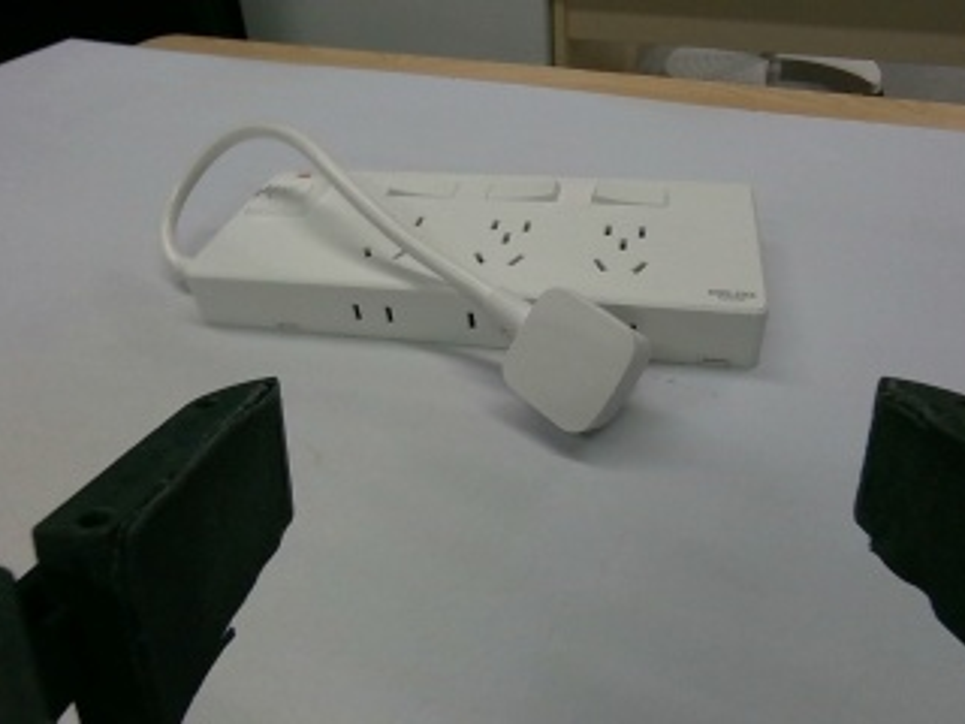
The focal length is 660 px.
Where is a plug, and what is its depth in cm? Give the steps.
Pixel: (574, 360)
Edges: (520, 330), (625, 395)
Apparent size = √((625 - 520)² + (395 - 330)²) = 123 px
Actual size ≈ 3.7 cm
Distance from the camera = focal length · actual size / apparent size = 660 · 3.7 / 123 = 19.9 cm
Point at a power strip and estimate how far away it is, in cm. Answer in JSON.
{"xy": [646, 245], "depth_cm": 23.8}
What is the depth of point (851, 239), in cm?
27.6
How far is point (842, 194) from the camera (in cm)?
30.4
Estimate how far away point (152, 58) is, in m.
0.533
